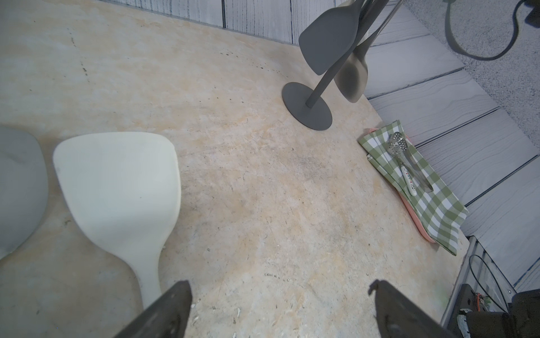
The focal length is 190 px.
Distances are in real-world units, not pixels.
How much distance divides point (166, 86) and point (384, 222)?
45.1cm

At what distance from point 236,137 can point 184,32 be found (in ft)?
0.763

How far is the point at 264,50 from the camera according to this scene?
0.464 m

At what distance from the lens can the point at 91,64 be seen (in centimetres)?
24.5

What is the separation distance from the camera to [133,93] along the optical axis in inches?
10.01

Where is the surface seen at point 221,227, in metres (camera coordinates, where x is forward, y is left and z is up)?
(0.231, 0.067, -0.055)

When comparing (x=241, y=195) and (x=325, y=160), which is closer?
(x=241, y=195)

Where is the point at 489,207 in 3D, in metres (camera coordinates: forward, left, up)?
(0.512, -0.578, -0.070)

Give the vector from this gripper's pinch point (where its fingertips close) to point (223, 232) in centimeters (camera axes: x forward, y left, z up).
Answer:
(13.4, 6.4, -1.0)

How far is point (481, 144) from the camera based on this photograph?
1.627ft

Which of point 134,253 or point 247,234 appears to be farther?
point 247,234

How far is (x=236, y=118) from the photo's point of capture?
32.2 centimetres

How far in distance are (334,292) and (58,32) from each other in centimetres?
48.6

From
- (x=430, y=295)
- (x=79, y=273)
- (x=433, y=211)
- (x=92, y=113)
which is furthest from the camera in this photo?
(x=433, y=211)

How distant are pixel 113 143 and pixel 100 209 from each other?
0.062 metres

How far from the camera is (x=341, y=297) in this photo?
0.264 m

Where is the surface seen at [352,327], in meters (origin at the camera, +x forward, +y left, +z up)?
(0.253, -0.102, -0.186)

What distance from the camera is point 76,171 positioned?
16.9 cm

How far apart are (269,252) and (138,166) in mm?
175

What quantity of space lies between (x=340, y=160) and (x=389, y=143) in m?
0.196

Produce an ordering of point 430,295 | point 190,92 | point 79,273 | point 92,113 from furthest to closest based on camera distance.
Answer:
point 430,295 → point 190,92 → point 92,113 → point 79,273

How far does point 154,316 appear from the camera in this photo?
69 millimetres

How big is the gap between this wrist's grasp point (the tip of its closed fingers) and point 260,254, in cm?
15.0

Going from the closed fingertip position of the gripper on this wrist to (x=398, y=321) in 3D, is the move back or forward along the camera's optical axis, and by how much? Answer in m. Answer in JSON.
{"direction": "back", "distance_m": 0.022}

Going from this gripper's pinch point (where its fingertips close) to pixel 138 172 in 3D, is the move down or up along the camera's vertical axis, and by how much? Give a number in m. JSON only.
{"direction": "up", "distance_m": 0.057}

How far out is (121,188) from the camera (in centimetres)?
18.7

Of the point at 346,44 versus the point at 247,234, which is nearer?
the point at 247,234
